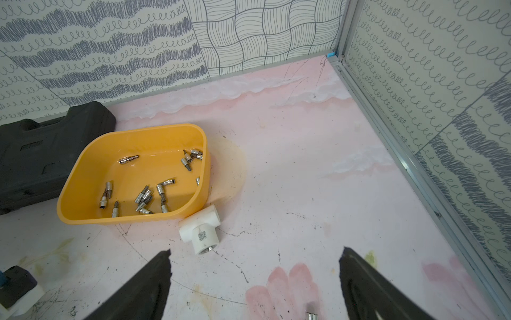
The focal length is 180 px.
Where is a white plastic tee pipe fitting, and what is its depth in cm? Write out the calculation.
Position in the image: (197, 227)
Opposite edges: (194, 214), (211, 249)
Size in pixels = √((211 − 194)² + (249 − 214)²) = 39 px
Real size ≈ 5.7 cm
Distance = focal length × real size / size in pixels = 180 × 5.7 / 39 = 26.3 cm
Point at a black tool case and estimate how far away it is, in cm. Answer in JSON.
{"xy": [41, 148], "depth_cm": 35.3}
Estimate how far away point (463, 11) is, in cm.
25.3
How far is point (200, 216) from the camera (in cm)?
28.3
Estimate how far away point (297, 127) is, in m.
0.391
